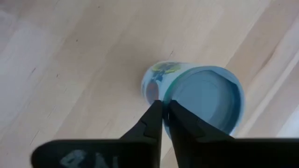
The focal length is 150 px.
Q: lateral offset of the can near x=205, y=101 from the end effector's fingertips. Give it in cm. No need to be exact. right by 3 cm
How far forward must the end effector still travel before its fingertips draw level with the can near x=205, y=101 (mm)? 14 mm
